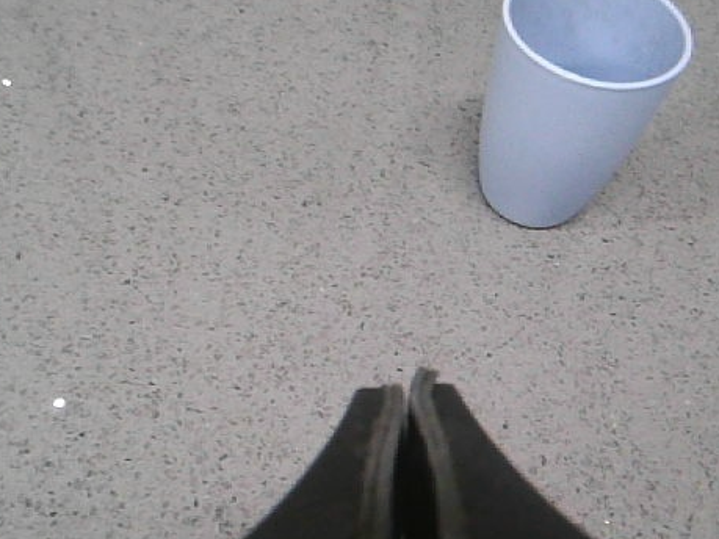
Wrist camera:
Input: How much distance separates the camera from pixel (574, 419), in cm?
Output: 31.9 cm
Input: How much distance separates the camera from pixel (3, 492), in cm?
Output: 28.7 cm
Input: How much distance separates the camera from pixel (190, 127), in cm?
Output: 39.6 cm
